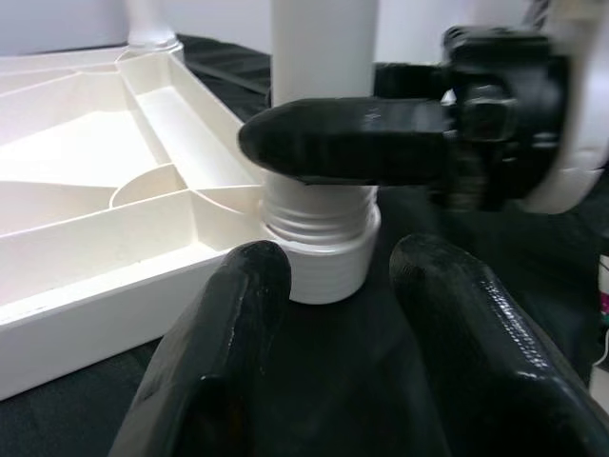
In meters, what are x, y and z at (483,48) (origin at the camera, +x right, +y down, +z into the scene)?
(0.052, -0.053, 0.114)

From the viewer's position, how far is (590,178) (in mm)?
113

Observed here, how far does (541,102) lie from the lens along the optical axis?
0.11 m

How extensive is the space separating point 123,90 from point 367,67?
0.24m

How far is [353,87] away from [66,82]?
9.42 inches

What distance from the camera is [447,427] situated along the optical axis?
7.4 cm

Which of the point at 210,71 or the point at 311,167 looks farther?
the point at 210,71

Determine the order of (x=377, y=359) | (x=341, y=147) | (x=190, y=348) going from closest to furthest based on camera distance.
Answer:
(x=190, y=348) → (x=341, y=147) → (x=377, y=359)

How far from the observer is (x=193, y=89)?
0.968 feet

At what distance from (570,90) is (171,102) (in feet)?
0.96

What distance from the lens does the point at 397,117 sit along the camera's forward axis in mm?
104

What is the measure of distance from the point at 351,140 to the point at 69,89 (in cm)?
26.0

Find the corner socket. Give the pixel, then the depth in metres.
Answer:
[324,248], 0.148 metres

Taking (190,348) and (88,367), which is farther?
(88,367)

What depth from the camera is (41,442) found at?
12.1 centimetres

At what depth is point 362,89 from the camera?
0.441 ft

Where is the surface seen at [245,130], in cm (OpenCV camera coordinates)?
(-1.9, -3.0, 11.8)

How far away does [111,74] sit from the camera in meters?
0.29
